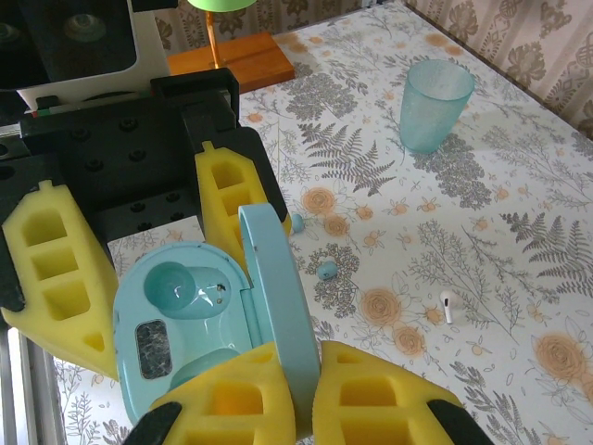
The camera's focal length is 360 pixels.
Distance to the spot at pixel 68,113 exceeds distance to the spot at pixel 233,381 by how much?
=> Along the depth axis, the spot at pixel 68,113 lies beyond the spot at pixel 233,381 by 5.5 cm.
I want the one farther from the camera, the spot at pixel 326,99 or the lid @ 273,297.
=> Between the spot at pixel 326,99 and the lid @ 273,297, the more distant from the lens is the spot at pixel 326,99.
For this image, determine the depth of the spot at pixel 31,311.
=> The spot at pixel 31,311 sits 10.1 cm from the camera.
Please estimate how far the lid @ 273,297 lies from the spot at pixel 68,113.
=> As the crow flies, the lid @ 273,297 to the spot at pixel 68,113 is 10.5 cm.
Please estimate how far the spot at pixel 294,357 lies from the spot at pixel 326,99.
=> A string stretched from the spot at pixel 294,357 to the spot at pixel 326,99 would measure 52.3 cm.
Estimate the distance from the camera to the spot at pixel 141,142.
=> The range from the camera to the spot at pixel 141,142 is 14.0 cm.
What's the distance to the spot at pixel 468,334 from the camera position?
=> Judging by eye, the spot at pixel 468,334 is 35.4 cm from the camera.
